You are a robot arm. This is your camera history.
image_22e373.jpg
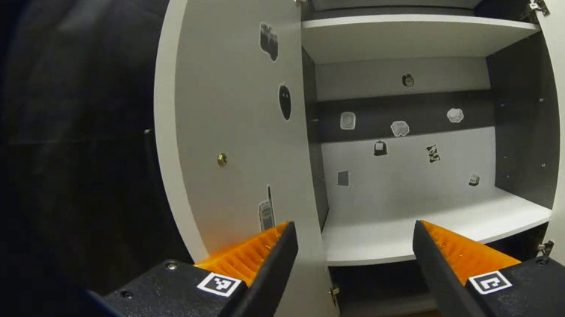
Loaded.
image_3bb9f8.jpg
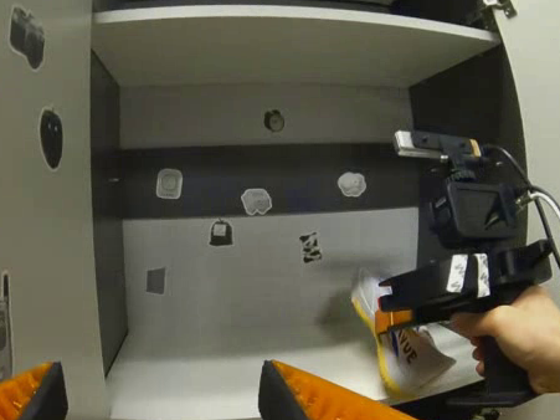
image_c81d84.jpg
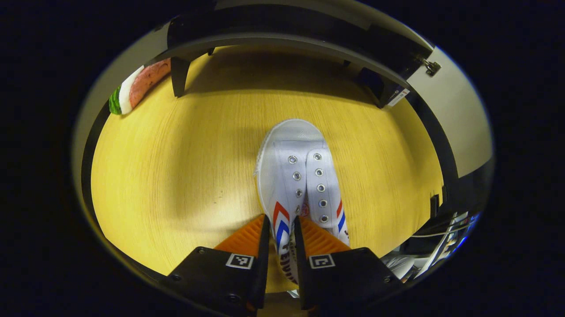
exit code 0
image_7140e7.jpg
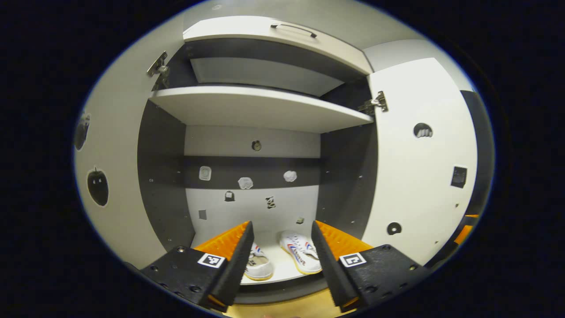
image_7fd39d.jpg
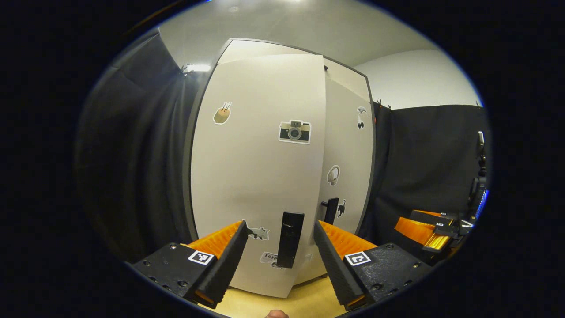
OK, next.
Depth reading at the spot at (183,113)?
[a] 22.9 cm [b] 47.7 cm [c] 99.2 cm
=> [b]
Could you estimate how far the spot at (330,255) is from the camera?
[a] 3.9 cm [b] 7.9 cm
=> [b]
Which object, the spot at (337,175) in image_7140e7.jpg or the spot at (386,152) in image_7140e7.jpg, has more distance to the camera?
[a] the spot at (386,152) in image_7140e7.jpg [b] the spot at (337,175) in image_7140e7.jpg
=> [b]
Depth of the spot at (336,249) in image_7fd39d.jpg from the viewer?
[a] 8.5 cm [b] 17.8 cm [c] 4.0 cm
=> [a]
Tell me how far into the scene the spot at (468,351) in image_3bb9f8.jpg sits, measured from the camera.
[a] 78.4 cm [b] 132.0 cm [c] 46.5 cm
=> [c]
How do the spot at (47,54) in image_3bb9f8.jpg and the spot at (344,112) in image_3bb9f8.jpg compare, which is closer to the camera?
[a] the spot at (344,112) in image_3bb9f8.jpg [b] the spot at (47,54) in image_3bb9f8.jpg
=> [b]
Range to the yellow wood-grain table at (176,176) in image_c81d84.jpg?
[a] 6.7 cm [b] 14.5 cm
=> [b]
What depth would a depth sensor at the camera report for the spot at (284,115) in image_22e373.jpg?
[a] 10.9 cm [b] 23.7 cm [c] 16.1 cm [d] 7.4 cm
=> [b]
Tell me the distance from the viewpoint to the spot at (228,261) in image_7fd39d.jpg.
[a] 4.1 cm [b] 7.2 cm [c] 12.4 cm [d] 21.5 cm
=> [b]
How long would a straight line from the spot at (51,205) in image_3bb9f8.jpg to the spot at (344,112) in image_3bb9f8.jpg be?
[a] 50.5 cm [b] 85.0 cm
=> [a]
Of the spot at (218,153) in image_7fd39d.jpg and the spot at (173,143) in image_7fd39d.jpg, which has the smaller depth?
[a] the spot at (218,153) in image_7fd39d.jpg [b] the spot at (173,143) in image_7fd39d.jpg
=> [a]
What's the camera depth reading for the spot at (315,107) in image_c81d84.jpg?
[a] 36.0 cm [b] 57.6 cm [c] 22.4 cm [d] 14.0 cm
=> [c]
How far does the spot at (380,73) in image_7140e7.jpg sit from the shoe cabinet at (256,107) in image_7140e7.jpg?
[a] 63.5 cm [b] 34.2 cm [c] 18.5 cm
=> [b]
